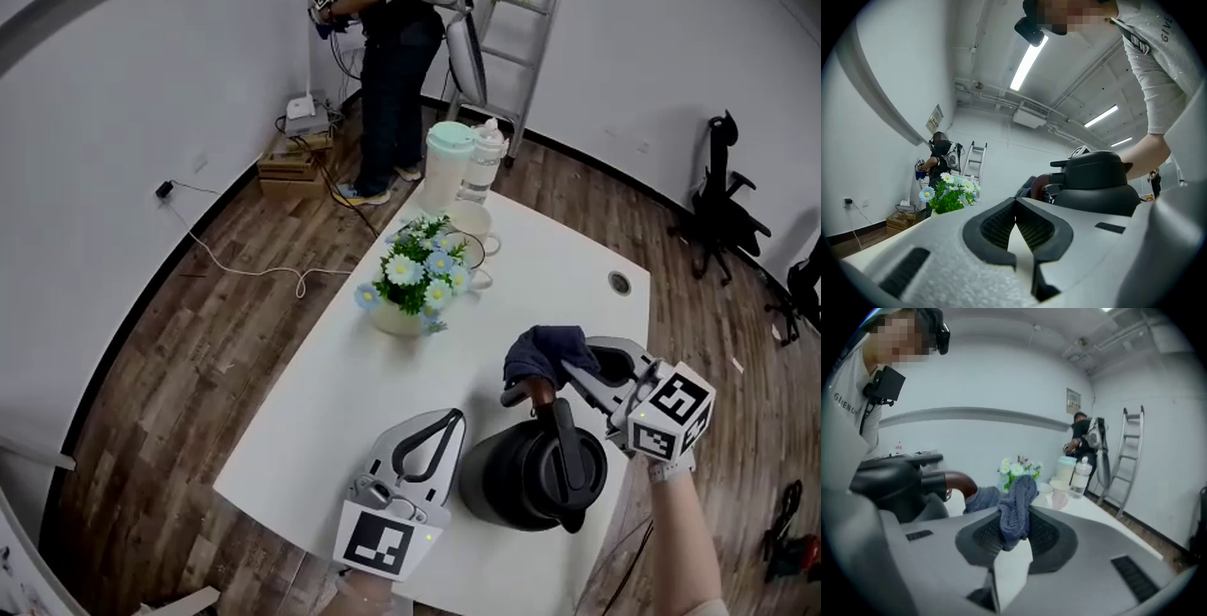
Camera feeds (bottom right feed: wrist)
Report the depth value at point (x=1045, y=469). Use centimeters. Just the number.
181.0

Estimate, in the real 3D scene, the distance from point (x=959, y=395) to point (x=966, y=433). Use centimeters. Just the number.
58.3

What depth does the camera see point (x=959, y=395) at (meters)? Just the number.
1.031

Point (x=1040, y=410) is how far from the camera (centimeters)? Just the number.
139.4

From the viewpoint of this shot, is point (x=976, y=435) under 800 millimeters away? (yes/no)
no

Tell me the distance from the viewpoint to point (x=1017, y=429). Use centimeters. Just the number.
146.7

